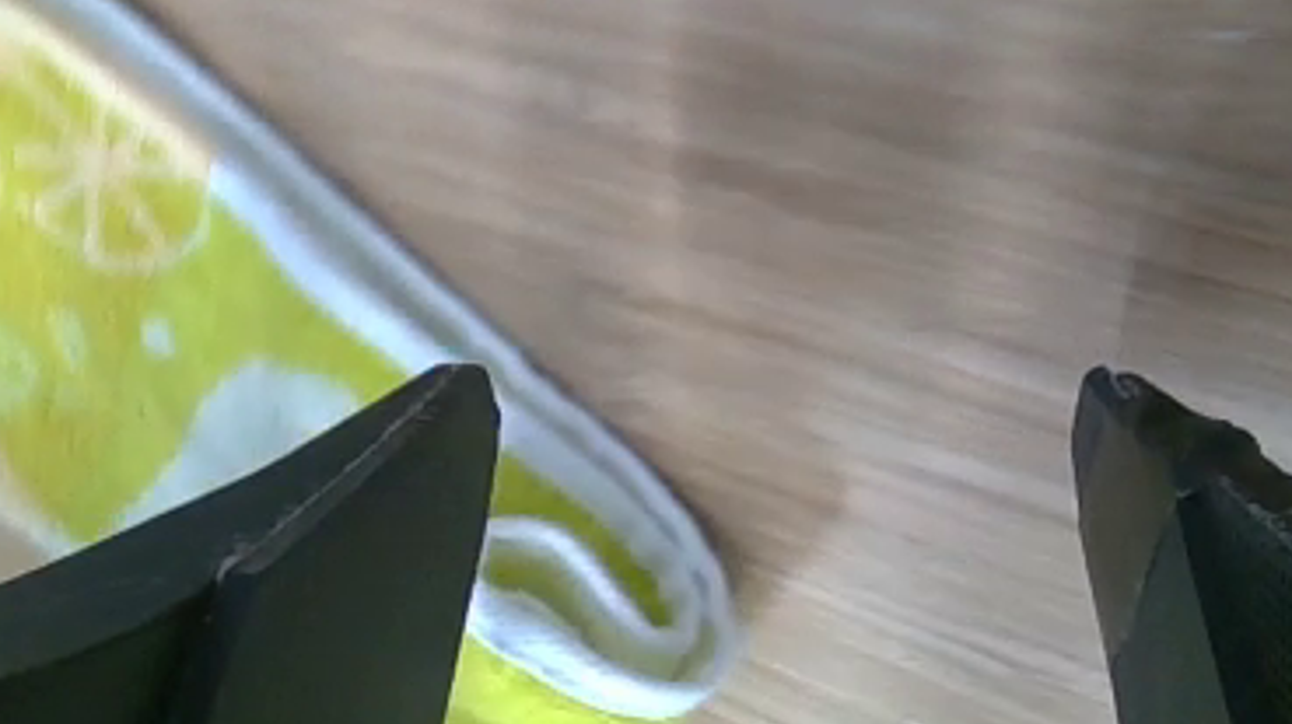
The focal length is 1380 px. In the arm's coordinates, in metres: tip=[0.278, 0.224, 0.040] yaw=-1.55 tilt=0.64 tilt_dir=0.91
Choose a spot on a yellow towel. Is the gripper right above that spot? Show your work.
Yellow towel: pixel (78, 285)
Where the gripper would land: (893, 286)
Offset right in the picture ≈ -0.153 m
Offset up in the picture ≈ -0.037 m
Picture right, in the arm's axes = (cos(yaw), sin(yaw)) = (cos(-1.55), sin(-1.55)) = (0.021, -1.000)
Picture up, in the arm's axes = (-sin(yaw), cos(yaw)) = (1.000, 0.021)
Move = offset right × picture right + offset up × picture up = -0.153 × (0.021, -1.000) + (-0.037) × (1.000, 0.021) = (-0.040, 0.152) m
Goal = tip + move = (0.278, 0.224) + (-0.040, 0.152) = (0.238, 0.376) m
Distance to move = √((-0.040)² + 0.152²) = 0.157 m
Lined up (within 0.02 m)? 0.157 ≥ 0.02, so no
